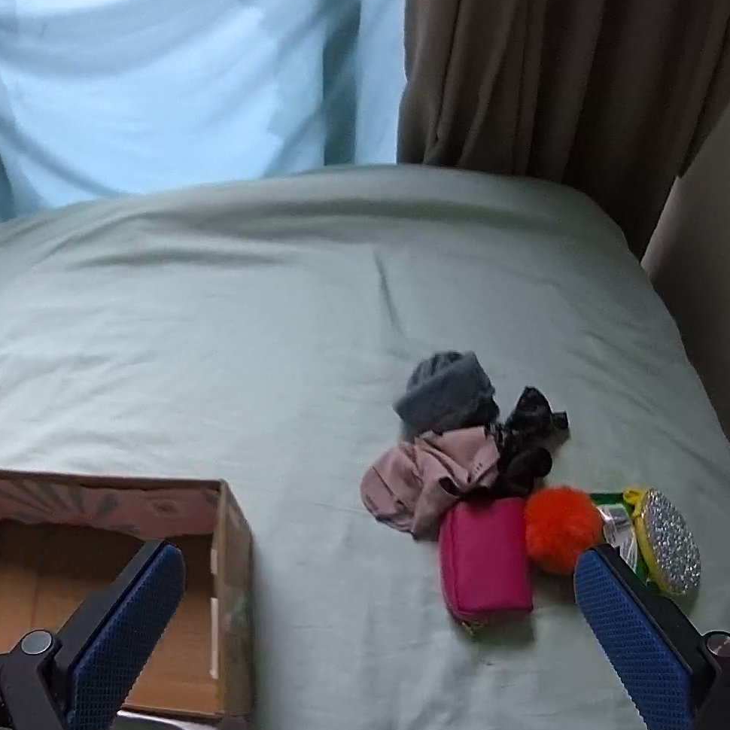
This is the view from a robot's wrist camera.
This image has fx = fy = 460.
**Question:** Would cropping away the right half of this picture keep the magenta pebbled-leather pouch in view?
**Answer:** no

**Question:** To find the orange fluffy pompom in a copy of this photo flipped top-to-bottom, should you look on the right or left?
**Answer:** right

